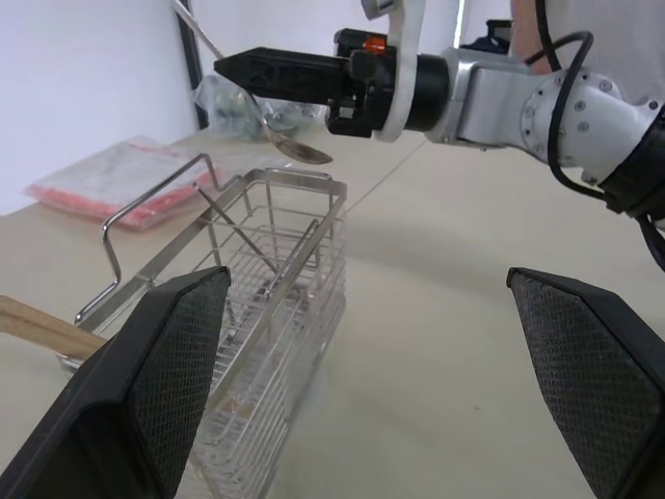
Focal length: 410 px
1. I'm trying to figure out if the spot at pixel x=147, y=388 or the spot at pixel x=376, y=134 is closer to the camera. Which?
the spot at pixel x=147, y=388
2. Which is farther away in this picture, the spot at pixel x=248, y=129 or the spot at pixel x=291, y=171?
the spot at pixel x=248, y=129
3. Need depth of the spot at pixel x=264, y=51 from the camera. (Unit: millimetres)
approx. 235 mm
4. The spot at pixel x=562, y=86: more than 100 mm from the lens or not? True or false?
true
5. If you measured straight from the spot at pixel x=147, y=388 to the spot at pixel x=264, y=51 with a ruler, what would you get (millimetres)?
approx. 221 mm
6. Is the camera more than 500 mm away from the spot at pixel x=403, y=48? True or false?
false
